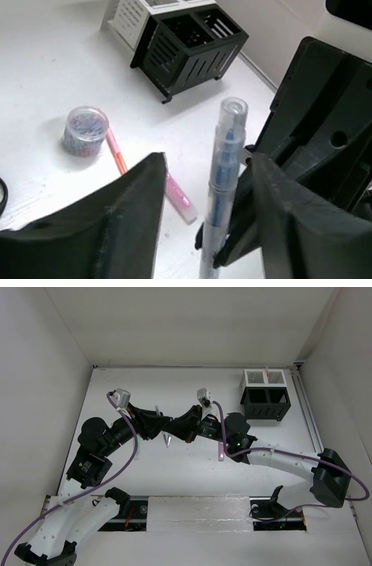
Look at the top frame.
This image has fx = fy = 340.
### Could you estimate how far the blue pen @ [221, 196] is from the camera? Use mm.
Approximately 120 mm.

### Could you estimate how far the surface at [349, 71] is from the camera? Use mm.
Approximately 174 mm.

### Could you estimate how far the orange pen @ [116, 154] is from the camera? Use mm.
Approximately 559 mm.

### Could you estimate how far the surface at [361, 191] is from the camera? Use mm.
Approximately 189 mm.

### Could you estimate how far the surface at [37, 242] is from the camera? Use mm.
Approximately 51 mm.

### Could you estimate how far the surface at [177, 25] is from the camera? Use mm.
Approximately 642 mm.

